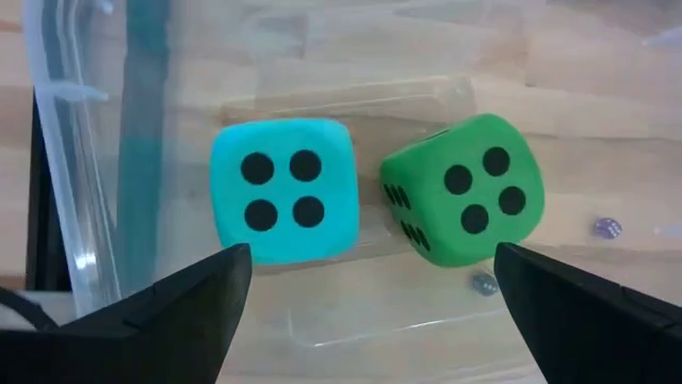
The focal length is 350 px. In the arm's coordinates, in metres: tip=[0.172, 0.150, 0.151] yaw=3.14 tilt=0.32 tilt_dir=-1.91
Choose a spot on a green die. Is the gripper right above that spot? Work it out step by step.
Green die: at (460, 179)
Spot straight below the gripper: (348, 225)
Error right in the image ~ 0.066 m
Error up in the image ~ 0.024 m
Image right, in the arm's axes = (cos(yaw), sin(yaw)) = (cos(3.14), sin(3.14)) = (-1.000, 0.002)
Image up, in the arm's axes = (-sin(yaw), cos(yaw)) = (-0.002, -1.000)
Move = error right * image right + error up * image up = 0.066 * (-1.000, 0.002) + 0.024 * (-0.002, -1.000) = (-0.066, -0.024) m
New position = tip + move = (0.172, 0.150) + (-0.066, -0.024) = (0.106, 0.126) m
Distance to move = sqrt((-0.066)**2 + (-0.024)**2) = 0.070 m
Lined up (within 0.02 m)? 0.070 >= 0.02, so no
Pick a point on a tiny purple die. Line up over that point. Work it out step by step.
Tiny purple die: at (607, 228)
Spot straight below the gripper: (348, 225)
Error right in the image ~ 0.241 m
Error up in the image ~ -0.021 m
Image right, in the arm's axes = (cos(yaw), sin(yaw)) = (cos(3.14), sin(3.14)) = (-1.000, 0.002)
Image up, in the arm's axes = (-sin(yaw), cos(yaw)) = (-0.002, -1.000)
Move = error right * image right + error up * image up = 0.241 * (-1.000, 0.002) + (-0.021) * (-0.002, -1.000) = (-0.241, 0.021) m
New position = tip + move = (0.172, 0.150) + (-0.241, 0.021) = (-0.069, 0.171) m
Distance to move = sqrt((-0.241)**2 + 0.021**2) = 0.242 m
Lined up already (within 0.02 m)? 0.242 >= 0.02, so no
